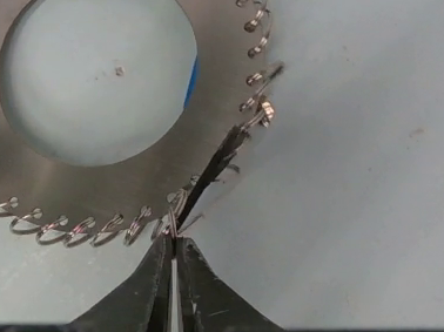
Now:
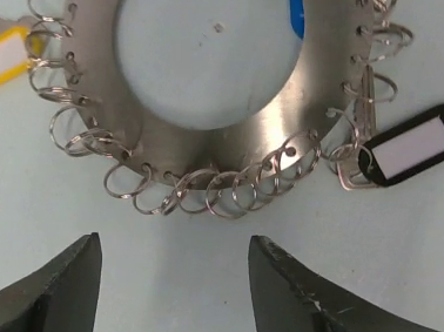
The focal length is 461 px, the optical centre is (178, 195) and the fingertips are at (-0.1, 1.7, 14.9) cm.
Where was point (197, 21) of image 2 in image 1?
[103, 56]
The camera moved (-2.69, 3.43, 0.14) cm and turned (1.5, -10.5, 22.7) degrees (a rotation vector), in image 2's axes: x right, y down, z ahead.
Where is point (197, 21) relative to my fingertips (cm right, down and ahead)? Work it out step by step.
In image 1: (103, 56)
Lens distortion: small
Corrected for the turn = (103, 56) rotated by (-1.5, 10.5, -22.7) degrees = (142, 94)
Disparity in y = 94 - 21 = 73 px
Pixels from centre = 94 - 195 = -101 px
Depth = (focal length * move down - pixels from centre * move ahead) / disparity = (461 * 3.43 - (-101) * 0.14) / 73 = (1581.23 - (-14.14)) / 73 = 1595.37 / 73 = 21.9 cm
Right of the camera = (x - centre x) * depth / focal length = (197 - 178) * 21.9 / 461 = 0.9 cm
Down from the camera = (y - centre y) * depth / focal length = (21 - 195) * 21.9 / 461 = -8.3 cm
From the fingertips = (right, down, depth) - fingertips = (0.9, -8.3, 21.9) - (-0.1, 1.7, 14.9) = (1.0, -10.0, 7.0) cm
Would the fingertips close on that exact spot? no
